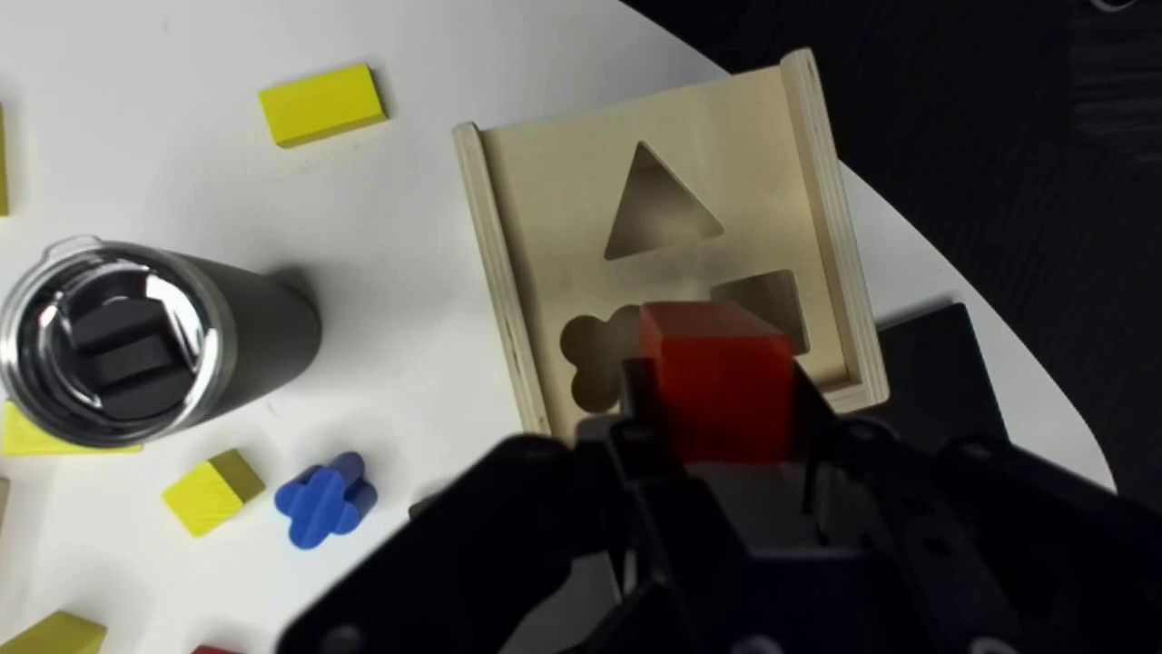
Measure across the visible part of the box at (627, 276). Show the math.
Actual size ≈ 14.0 cm
Edge pixels: (494, 308), (852, 224)
Size in the image = √((852 − 494)² + (308 − 224)²) = 368 px
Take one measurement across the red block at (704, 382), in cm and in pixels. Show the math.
Actual size ≈ 3.1 cm
Edge pixels: (655, 382), (794, 382)
Size in the image = 794 − 655 = 139 px
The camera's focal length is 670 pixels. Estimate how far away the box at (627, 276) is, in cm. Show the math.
Depth = focal length × actual size / size in the image = 670 × 14.0 / 368 = 25.5 cm
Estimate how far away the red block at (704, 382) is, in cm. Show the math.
Depth = focal length × actual size / size in the image = 670 × 3.1 / 139 = 14.9 cm
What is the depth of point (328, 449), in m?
0.37
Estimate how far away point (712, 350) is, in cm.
14.4
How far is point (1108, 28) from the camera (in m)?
1.29
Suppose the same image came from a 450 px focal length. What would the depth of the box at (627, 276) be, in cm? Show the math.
Depth = focal length × actual size / size in the image = 450 × 14.0 / 368 = 17.1 cm
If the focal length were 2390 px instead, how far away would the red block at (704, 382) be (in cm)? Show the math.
Depth = focal length × actual size / size in the image = 2390 × 3.1 / 139 = 53.3 cm
